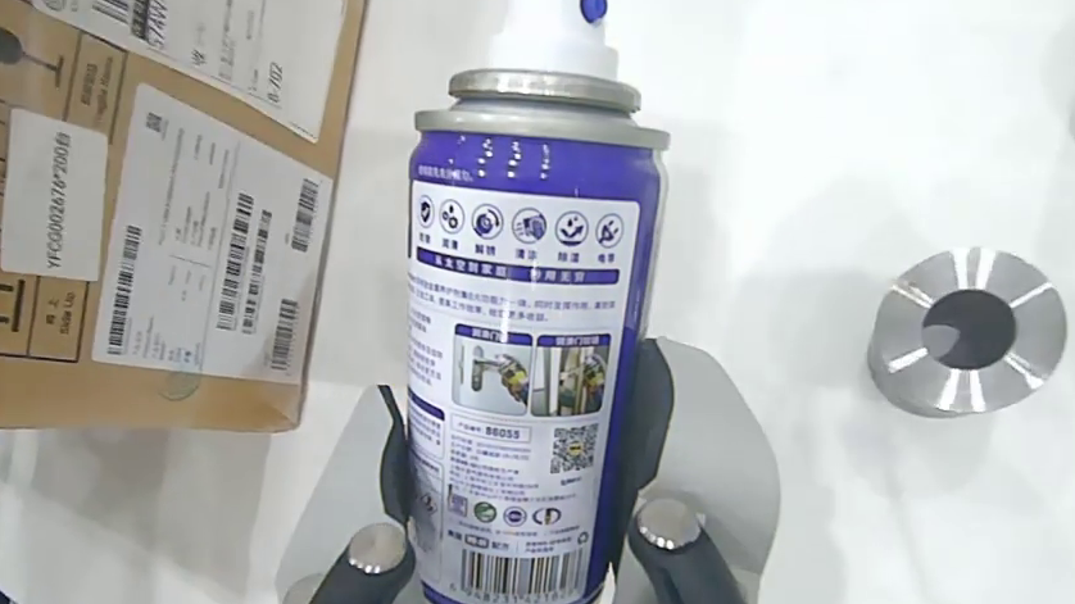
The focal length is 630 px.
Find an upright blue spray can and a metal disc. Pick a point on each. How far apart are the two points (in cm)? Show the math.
Upright blue spray can: at (535, 264), depth ≈ 8.6 cm
Metal disc: at (970, 332), depth ≈ 13.9 cm
Offset in the image plane ≈ 9.8 cm
Depth offset = 13.9 - 8.6 = 5.3 cm
Total distance = √(offset in the image plane² + depth offset²) = √(9.8² + 5.3²) = 11.1 cm
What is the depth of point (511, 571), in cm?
10.5
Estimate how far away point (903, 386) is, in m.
0.146
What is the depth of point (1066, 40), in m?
0.176
